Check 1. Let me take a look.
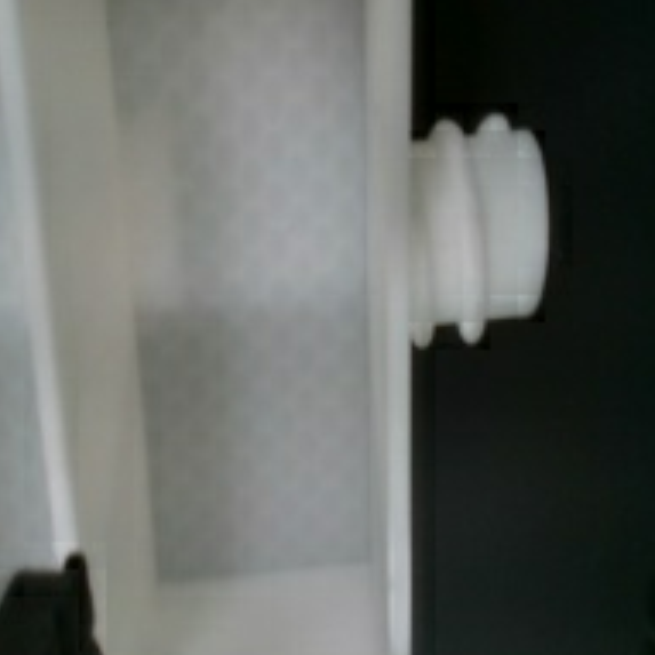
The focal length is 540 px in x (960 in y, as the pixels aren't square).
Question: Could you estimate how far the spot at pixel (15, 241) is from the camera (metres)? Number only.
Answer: 0.132

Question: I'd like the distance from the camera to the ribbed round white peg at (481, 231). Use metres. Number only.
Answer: 0.097

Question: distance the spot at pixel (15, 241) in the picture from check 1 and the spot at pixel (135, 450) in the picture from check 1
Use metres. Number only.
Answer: 0.040

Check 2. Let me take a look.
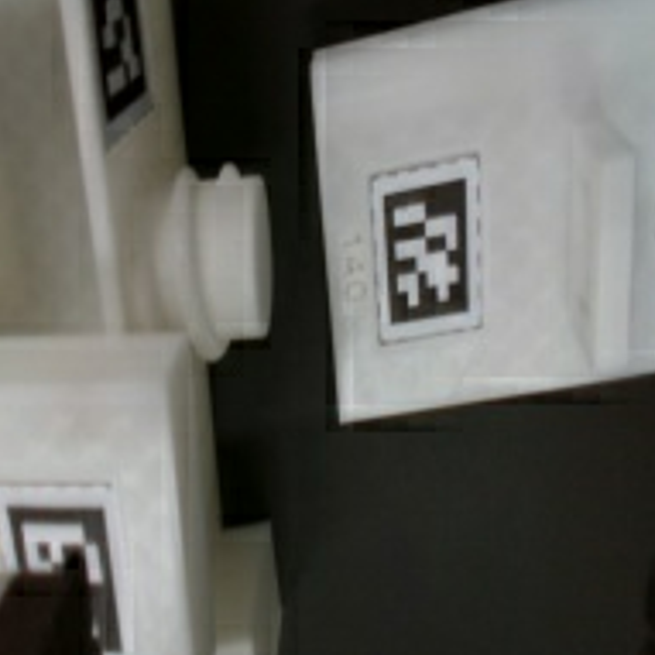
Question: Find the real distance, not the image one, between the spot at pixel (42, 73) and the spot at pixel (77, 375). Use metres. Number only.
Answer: 0.067

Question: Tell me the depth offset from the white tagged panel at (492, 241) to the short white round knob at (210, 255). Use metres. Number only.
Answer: -0.022

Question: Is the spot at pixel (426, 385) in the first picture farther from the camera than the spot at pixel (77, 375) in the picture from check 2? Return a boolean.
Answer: true

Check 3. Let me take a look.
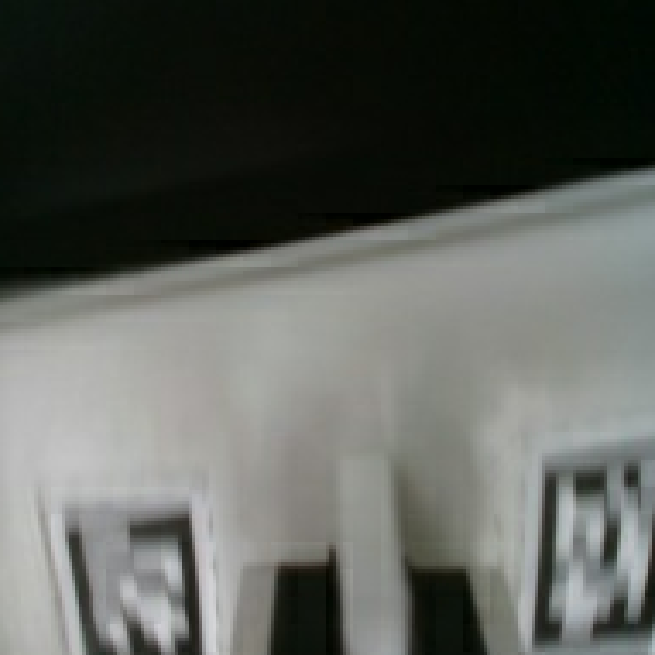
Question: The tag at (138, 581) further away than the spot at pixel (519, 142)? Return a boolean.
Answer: true

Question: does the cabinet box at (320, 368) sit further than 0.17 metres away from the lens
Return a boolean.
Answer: false

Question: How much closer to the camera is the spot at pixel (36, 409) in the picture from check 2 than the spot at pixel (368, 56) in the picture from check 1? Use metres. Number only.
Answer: 0.022

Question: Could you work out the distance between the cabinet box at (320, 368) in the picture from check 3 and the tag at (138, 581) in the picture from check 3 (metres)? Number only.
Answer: 0.047

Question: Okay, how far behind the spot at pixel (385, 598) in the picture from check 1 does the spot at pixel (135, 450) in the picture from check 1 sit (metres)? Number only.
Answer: 0.025

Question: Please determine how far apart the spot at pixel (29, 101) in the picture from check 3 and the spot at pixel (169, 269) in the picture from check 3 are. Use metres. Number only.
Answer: 0.028

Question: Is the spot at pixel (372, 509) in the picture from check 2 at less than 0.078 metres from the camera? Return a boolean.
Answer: false

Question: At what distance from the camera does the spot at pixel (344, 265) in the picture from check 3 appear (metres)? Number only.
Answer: 0.099

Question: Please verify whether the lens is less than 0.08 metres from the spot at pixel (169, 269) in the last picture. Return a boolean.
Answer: false

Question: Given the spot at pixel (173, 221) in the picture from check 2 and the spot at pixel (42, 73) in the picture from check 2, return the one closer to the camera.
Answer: spot at pixel (173, 221) in the picture from check 2

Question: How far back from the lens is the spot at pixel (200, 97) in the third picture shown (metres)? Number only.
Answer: 0.085

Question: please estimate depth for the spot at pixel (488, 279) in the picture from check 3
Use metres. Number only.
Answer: 0.099

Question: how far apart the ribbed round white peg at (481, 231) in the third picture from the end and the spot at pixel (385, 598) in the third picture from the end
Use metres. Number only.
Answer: 0.046

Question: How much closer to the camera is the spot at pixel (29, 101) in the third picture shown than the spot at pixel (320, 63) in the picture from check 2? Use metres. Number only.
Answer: 0.043

